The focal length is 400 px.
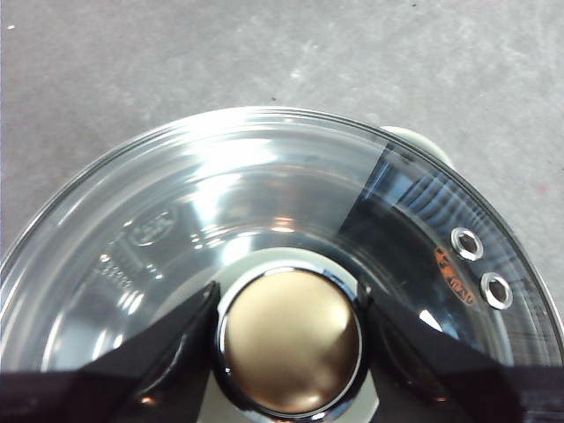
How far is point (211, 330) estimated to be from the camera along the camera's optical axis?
0.12 metres

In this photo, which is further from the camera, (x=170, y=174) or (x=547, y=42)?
(x=547, y=42)

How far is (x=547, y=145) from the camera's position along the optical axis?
403mm

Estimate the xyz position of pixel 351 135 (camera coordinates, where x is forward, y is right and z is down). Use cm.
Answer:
(19.0, 3.0, -3.6)

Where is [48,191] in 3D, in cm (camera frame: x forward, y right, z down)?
(33.8, -20.1, -1.7)

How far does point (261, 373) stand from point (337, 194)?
115 mm

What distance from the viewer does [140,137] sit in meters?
0.17

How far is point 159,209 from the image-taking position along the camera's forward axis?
18.5 centimetres

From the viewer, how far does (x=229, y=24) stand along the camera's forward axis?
43.6 cm

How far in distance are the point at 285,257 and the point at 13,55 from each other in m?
0.42

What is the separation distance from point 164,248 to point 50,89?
284 millimetres

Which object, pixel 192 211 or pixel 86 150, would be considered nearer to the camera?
pixel 192 211

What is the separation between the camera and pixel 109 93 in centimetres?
38.4

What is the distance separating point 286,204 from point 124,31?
1.085ft

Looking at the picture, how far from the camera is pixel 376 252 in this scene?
8.00 inches

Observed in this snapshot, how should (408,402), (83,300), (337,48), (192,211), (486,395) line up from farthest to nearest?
(337,48) > (192,211) > (83,300) > (408,402) > (486,395)

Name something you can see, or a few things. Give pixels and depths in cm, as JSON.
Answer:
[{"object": "knob", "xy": [291, 338], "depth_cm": 10.5}]

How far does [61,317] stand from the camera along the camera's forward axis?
0.541ft
